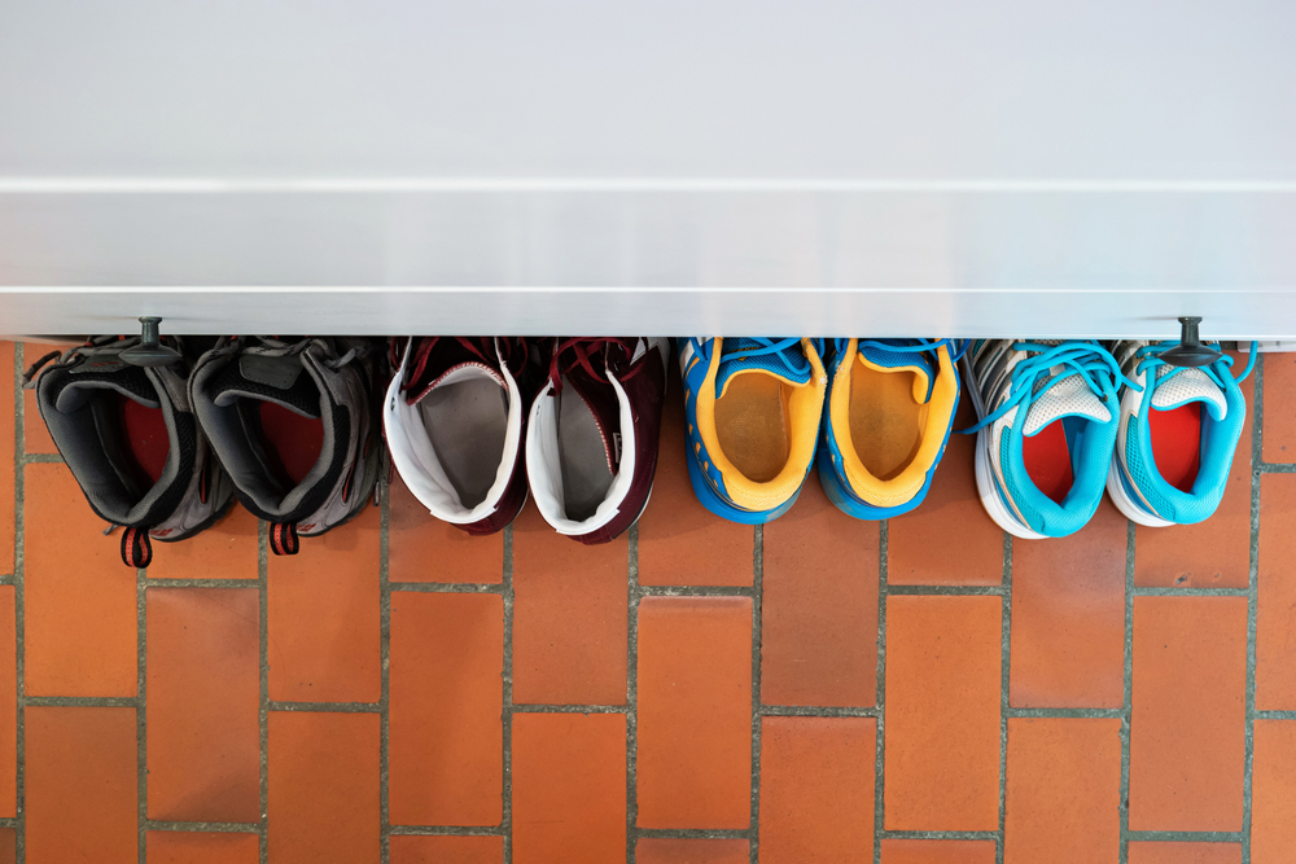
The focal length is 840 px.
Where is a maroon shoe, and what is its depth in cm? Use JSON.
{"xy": [596, 434], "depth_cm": 65.0}
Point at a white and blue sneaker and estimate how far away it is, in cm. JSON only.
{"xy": [1043, 430], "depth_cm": 65.6}
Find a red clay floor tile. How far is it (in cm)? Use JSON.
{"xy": [445, 710], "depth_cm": 70.6}
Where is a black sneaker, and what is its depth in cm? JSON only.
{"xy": [134, 442], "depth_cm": 66.6}
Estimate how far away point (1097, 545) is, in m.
0.69
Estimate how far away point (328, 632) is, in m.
0.71
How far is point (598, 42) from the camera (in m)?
0.21
